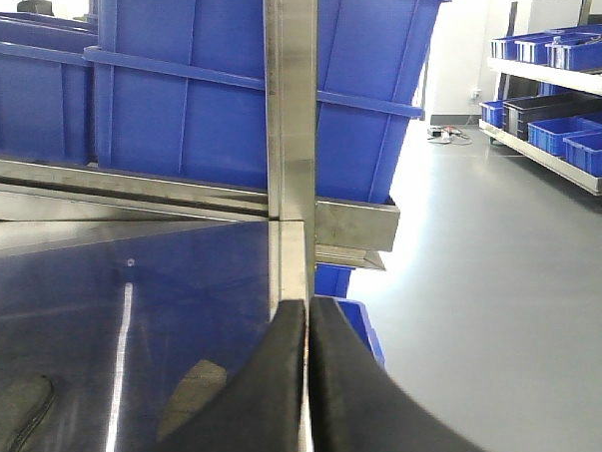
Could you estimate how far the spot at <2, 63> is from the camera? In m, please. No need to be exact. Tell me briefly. Approximately 0.7 m.
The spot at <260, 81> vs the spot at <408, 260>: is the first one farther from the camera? no
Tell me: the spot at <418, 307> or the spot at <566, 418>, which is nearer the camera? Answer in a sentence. That's the spot at <566, 418>.
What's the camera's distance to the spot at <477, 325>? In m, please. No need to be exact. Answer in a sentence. It's 1.9 m away.
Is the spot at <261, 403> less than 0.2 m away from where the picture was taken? yes
